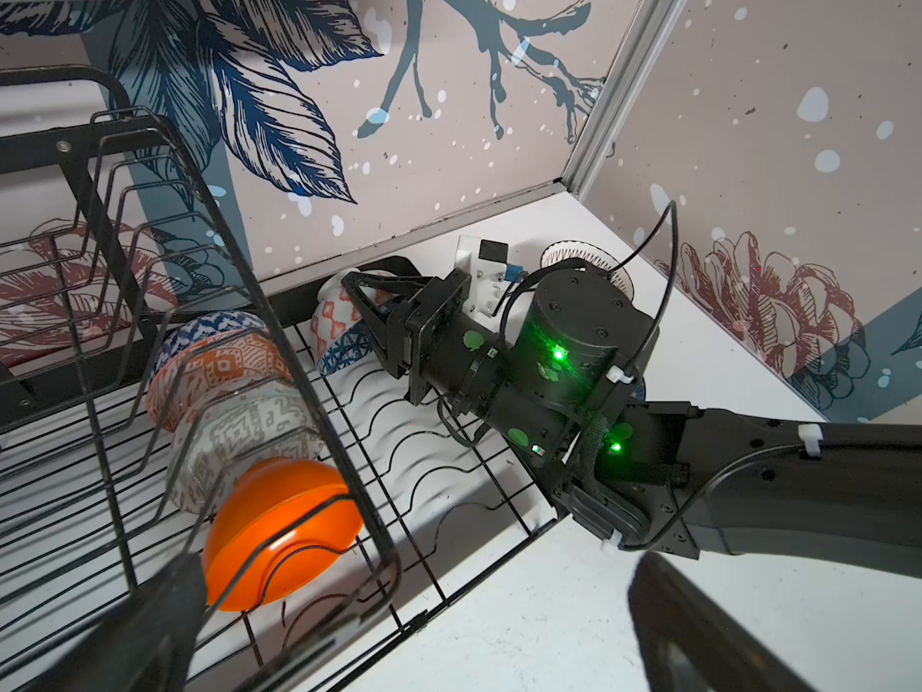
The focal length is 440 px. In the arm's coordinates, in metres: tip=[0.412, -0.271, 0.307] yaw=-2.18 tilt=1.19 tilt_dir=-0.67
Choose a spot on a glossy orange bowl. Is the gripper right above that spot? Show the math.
Glossy orange bowl: at (283, 488)
Going straight down, the gripper lands at: (345, 685)
Offset right in the picture: about -0.051 m
Offset up in the picture: about 0.084 m
Picture right, in the arm's axes = (cos(yaw), sin(yaw)) = (cos(-2.18), sin(-2.18)) = (-0.572, -0.820)
Picture up, in the arm's axes = (-sin(yaw), cos(yaw)) = (0.820, -0.572)
Move = offset right * picture right + offset up * picture up = -0.051 * (-0.572, -0.820) + 0.084 * (0.820, -0.572) = (0.098, -0.006) m
Goal = tip + move = (0.412, -0.271) + (0.098, -0.006) = (0.510, -0.277) m
Length of the move = sqrt(0.098^2 + (-0.006)^2) = 0.098 m
Lined up (within 0.02 m)? 0.098 >= 0.02, so no
